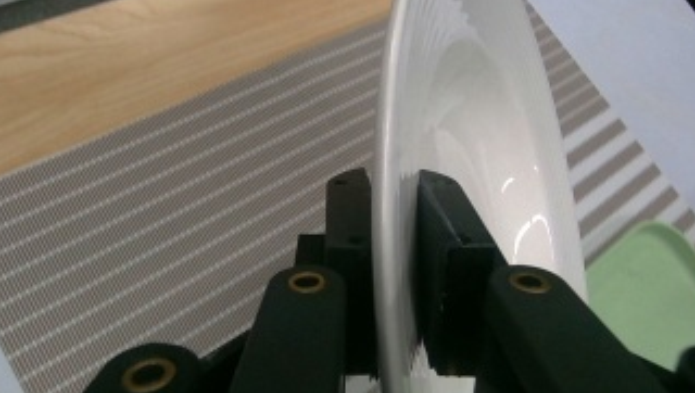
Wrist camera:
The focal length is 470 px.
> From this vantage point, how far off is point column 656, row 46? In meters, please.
0.435 m.
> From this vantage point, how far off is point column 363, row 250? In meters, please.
0.083 m.
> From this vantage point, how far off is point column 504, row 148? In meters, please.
0.204 m.
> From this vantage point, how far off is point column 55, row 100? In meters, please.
0.296 m.
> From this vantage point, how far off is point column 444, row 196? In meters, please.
0.096 m.
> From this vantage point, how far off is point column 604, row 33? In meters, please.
0.423 m.
